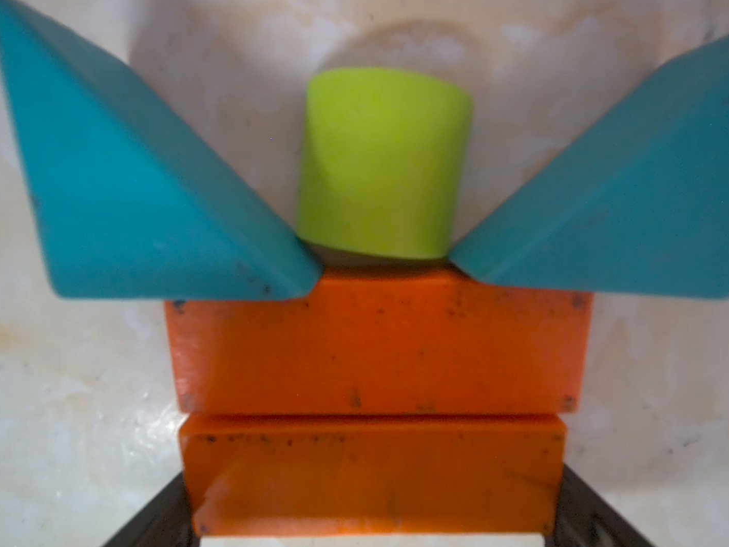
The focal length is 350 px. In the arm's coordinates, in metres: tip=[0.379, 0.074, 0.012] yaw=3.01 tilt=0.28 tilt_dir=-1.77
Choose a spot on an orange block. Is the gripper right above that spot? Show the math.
Orange block: pixel (378, 349)
Spot straight below the gripper: (359, 489)
Gap right in the image: about 0.003 m
Gap up in the image: about 0.043 m
Image right, in the arm's axes = (cos(yaw), sin(yaw)) = (cos(3.01), sin(3.01)) = (-0.991, 0.131)
Image up, in the arm's axes = (-sin(yaw), cos(yaw)) = (-0.131, -0.991)
Move = gap right * image right + gap up * image up = 0.003 * (-0.991, 0.131) + 0.043 * (-0.131, -0.991) = (-0.009, -0.042) m
New position = tip + move = (0.379, 0.074) + (-0.009, -0.042) = (0.370, 0.032) m
Length of the move = sqrt((-0.009)^2 + (-0.042)^2) = 0.043 m
Lined up (within 0.02 m)? 0.043 >= 0.02, so no
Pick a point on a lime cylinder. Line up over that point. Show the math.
Lime cylinder: pixel (382, 162)
Spot straight below the gripper: (359, 489)
Gap right in the image: about 0.004 m
Gap up in the image: about 0.077 m
Image right, in the arm's axes = (cos(yaw), sin(yaw)) = (cos(3.01), sin(3.01)) = (-0.991, 0.131)
Image up, in the arm's axes = (-sin(yaw), cos(yaw)) = (-0.131, -0.991)
Move = gap right * image right + gap up * image up = 0.004 * (-0.991, 0.131) + 0.077 * (-0.131, -0.991) = (-0.014, -0.076) m
New position = tip + move = (0.379, 0.074) + (-0.014, -0.076) = (0.365, -0.002) m
Length of the move = sqrt((-0.014)^2 + (-0.076)^2) = 0.077 m
Already lined up (within 0.02 m)? 0.077 >= 0.02, so no
